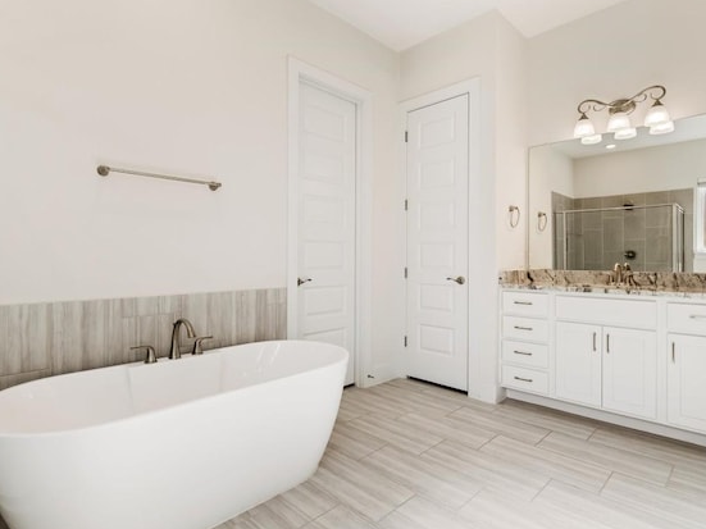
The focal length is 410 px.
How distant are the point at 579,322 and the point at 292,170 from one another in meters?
2.17

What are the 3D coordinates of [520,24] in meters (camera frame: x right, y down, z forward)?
(1.32, -1.89, 3.26)

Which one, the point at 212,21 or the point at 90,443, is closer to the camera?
the point at 90,443

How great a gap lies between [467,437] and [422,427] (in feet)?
0.91

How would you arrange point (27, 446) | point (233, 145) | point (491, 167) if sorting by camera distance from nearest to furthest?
point (27, 446) → point (233, 145) → point (491, 167)

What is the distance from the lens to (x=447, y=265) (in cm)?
332

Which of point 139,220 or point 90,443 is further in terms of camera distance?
point 139,220

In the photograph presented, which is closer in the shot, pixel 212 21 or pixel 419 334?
pixel 212 21

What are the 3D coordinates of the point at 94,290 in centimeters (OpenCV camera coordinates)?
(-124, 12, 191)

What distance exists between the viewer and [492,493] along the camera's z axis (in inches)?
74.2

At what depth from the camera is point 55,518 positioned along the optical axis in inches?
46.9

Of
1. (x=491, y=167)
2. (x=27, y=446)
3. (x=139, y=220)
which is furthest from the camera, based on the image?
(x=491, y=167)

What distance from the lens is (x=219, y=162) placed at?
2.39 metres

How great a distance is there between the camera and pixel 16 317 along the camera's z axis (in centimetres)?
169

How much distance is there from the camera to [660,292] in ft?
8.04

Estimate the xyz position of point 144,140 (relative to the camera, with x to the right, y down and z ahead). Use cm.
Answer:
(-109, -65, 207)

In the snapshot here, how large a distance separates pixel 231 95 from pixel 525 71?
97.5 inches

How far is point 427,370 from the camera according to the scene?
3.47m

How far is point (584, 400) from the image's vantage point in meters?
2.72

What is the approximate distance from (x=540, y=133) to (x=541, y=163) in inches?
9.6

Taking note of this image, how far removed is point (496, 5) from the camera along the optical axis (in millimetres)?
2976

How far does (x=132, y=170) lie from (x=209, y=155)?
0.46 m

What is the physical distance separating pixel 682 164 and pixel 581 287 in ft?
3.53
